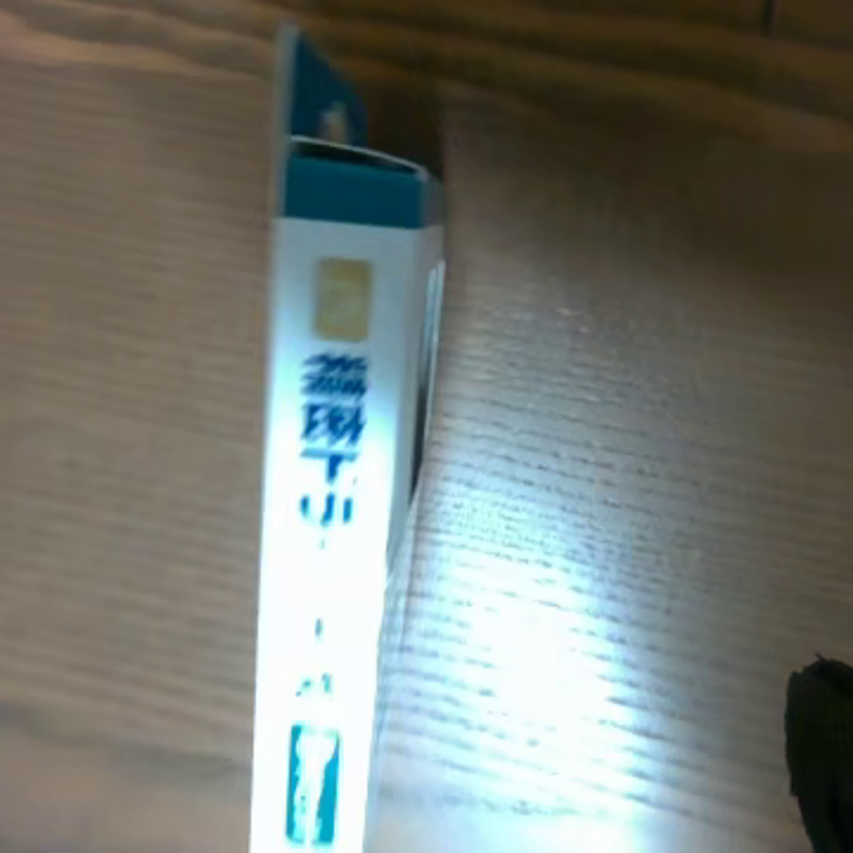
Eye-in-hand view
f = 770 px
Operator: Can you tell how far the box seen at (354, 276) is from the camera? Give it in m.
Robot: Maybe 0.109 meters.
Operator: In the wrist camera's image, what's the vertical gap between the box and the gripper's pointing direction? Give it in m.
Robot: Should be 0.044 meters up.
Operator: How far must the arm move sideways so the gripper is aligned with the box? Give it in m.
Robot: Approximately 0.007 meters left.
